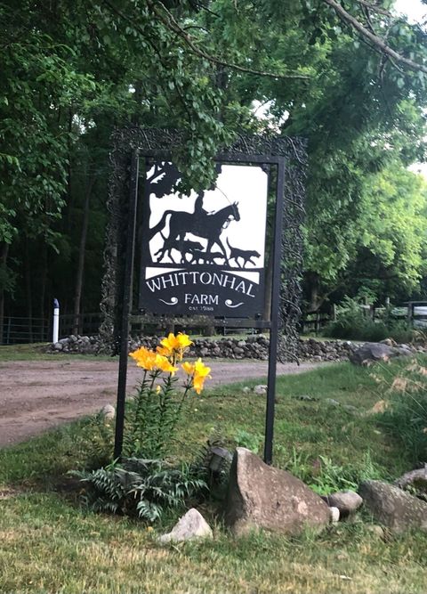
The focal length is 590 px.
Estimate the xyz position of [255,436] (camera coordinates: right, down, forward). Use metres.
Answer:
(0.38, 1.27, 5.39)

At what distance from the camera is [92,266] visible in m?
28.3

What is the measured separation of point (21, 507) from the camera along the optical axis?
375 centimetres

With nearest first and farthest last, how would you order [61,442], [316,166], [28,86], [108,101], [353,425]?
[61,442] → [353,425] → [28,86] → [316,166] → [108,101]

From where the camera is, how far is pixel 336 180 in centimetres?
1332

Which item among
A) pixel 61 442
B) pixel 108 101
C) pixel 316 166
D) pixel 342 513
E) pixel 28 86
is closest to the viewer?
pixel 342 513

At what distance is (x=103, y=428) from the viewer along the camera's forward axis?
550 cm

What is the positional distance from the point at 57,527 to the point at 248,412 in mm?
3569

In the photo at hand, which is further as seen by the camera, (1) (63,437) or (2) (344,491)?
(1) (63,437)

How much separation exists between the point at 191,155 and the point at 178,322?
49.5 inches

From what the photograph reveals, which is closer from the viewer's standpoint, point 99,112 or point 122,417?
point 122,417

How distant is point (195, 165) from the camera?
13.7ft

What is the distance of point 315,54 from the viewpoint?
13109 millimetres

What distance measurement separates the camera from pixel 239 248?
15.3 feet

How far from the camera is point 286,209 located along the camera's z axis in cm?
485

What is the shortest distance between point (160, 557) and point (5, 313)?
100 feet

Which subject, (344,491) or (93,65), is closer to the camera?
(344,491)

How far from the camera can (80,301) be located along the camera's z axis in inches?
1061

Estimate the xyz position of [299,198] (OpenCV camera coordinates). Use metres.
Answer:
(0.71, -0.81, 4.88)

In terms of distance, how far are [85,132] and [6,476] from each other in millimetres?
18697

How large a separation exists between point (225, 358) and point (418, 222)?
13.8 meters

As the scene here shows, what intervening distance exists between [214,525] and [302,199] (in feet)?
8.61

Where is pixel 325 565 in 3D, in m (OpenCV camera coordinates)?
(0.59, 1.43, 3.15)
